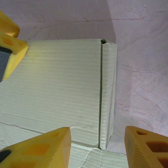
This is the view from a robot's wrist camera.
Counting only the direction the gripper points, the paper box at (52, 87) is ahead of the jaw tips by 6 centimetres.
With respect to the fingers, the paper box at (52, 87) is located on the left.
